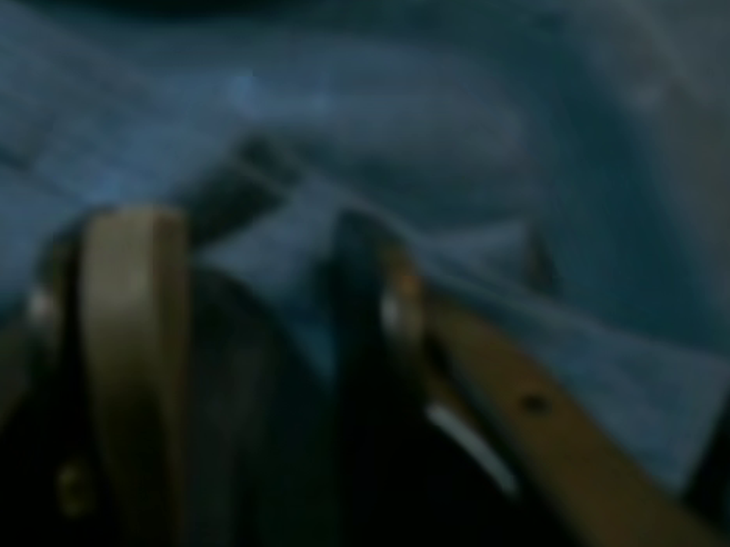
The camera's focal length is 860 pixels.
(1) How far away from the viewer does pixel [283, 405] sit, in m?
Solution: around 0.106m
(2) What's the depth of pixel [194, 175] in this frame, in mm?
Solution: around 111mm
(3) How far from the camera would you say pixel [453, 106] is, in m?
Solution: around 0.119m
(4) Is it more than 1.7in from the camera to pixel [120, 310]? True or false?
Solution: true
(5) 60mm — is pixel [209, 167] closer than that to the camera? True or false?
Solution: false
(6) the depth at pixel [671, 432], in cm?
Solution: around 10.8cm
